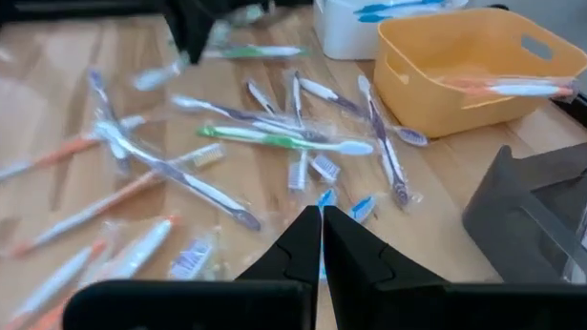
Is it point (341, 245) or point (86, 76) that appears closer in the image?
point (341, 245)

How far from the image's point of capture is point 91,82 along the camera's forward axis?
385mm

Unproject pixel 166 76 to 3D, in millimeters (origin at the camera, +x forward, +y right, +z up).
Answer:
(400, -165, 115)

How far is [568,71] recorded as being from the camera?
34.0 centimetres

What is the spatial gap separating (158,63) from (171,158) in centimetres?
18.4

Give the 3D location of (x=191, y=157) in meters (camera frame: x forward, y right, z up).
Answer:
(0.304, -0.100, 0.007)

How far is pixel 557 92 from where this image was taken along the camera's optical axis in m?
0.308

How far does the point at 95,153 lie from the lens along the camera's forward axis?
1.019 feet

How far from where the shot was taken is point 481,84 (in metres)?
0.342

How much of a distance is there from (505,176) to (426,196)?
3.24 inches

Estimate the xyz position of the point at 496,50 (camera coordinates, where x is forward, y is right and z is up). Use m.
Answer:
(0.416, 0.274, 0.155)

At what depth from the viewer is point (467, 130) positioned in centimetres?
34.8

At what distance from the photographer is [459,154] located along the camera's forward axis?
1.099ft

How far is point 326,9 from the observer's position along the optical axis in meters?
0.418

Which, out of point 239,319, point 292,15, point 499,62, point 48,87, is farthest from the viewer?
point 292,15

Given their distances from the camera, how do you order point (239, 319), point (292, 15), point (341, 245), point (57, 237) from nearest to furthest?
point (239, 319) < point (341, 245) < point (57, 237) < point (292, 15)

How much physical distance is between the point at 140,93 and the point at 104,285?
391mm

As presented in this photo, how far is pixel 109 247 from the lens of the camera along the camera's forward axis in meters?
0.244

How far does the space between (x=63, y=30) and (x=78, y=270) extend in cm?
42.5

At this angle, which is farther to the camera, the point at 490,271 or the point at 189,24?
the point at 189,24

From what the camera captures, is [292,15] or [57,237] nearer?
[57,237]

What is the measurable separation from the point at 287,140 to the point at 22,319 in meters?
0.242

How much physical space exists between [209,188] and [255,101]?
0.144 metres
